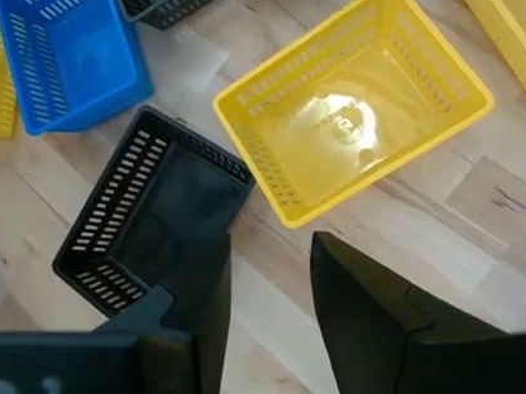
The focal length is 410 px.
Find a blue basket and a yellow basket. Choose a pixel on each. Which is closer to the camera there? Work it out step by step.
Blue basket: pixel (81, 78), depth ≈ 41.0 cm
Yellow basket: pixel (368, 91), depth ≈ 32.9 cm
Compare the depths: 32.9 < 41.0
Closer to the camera: yellow basket
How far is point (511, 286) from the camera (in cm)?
28.5
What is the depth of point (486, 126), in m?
0.301
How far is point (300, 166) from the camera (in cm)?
33.7
